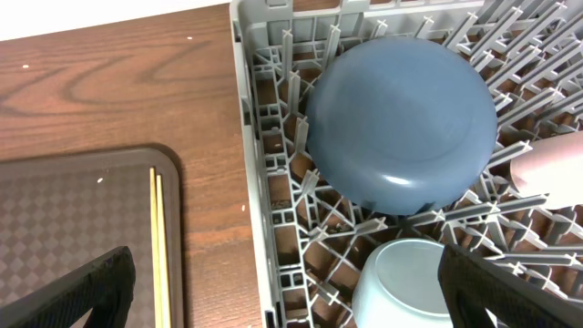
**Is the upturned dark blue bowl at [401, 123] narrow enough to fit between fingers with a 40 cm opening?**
yes

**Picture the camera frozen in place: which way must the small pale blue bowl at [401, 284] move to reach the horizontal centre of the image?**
left

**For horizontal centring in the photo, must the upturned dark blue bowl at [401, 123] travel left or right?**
left

